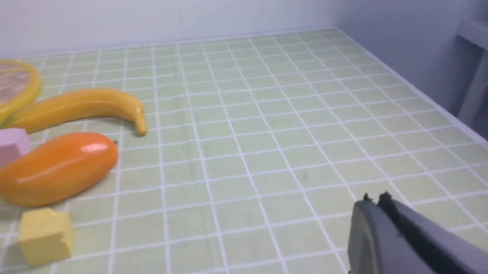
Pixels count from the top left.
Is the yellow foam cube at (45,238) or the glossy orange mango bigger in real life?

The glossy orange mango.

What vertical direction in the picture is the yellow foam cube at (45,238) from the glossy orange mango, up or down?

Down.

